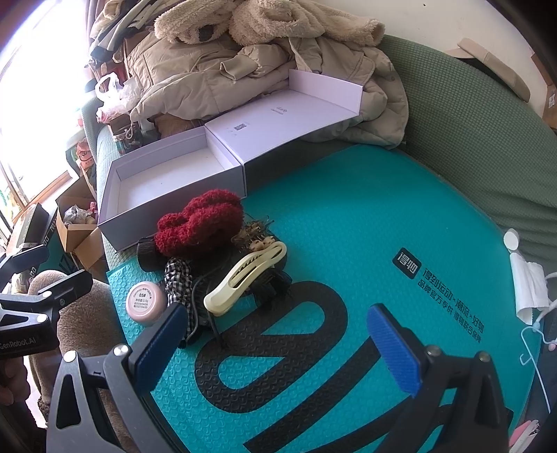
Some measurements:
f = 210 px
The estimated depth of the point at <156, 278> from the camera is twenty-three centimetres.
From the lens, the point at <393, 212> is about thirty centimetres away.
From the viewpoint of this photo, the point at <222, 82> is thirty-six centimetres away.
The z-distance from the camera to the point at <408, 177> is thirty-seven centimetres.
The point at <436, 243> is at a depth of twenty-seven centimetres.
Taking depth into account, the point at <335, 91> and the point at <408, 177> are twenty-three centimetres apart.
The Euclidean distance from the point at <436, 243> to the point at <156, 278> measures forty centimetres.
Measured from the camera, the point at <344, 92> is thirty centimetres away.
